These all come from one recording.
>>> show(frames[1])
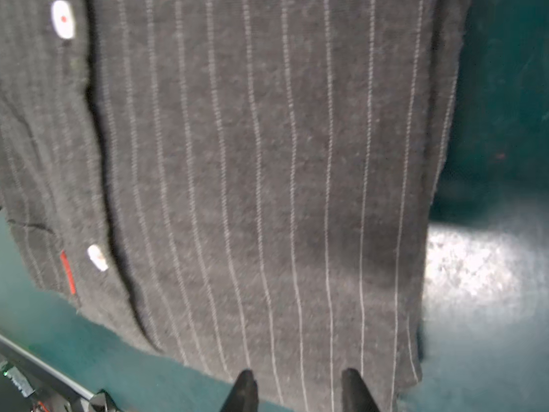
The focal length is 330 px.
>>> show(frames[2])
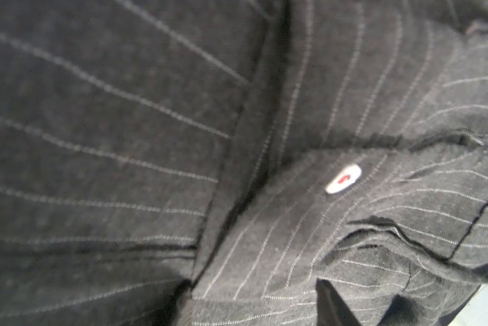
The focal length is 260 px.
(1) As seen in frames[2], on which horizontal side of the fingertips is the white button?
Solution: right
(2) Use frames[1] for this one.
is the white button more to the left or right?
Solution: left
